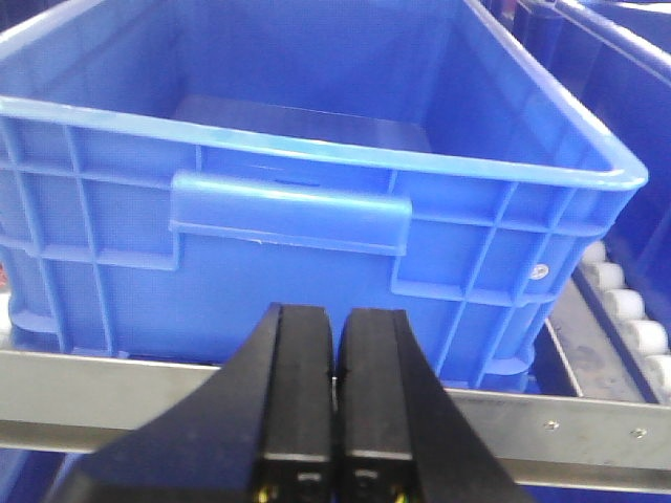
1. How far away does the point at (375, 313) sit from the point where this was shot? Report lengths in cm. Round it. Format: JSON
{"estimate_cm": 12}
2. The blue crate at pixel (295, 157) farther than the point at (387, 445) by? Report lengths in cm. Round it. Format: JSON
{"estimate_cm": 14}
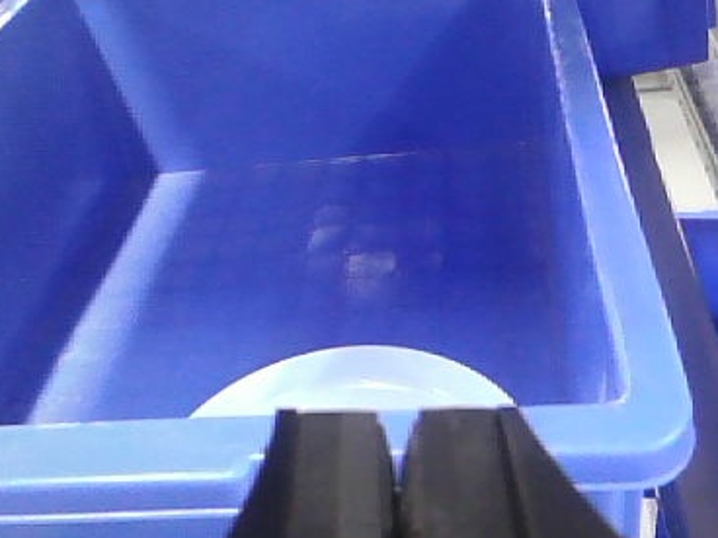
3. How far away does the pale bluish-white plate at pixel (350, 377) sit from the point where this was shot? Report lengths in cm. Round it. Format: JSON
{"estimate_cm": 40}
